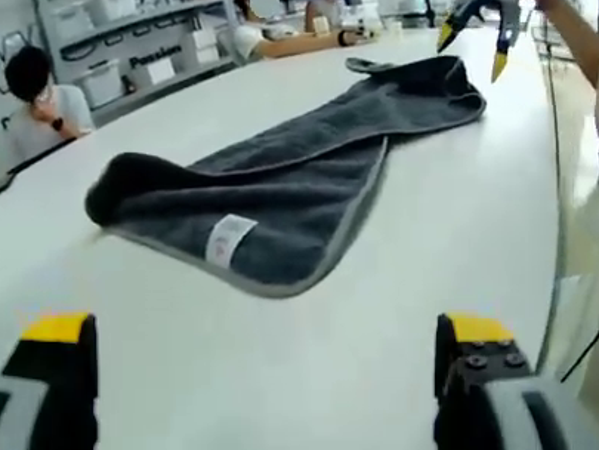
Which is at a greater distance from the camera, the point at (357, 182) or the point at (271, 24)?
The point at (271, 24)
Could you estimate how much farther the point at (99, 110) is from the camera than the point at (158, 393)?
Around 1.576 metres
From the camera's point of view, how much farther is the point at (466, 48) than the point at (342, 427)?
Around 0.709 metres
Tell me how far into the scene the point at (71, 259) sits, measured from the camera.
Around 0.300 metres
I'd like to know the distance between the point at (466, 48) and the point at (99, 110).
Around 2.201 metres
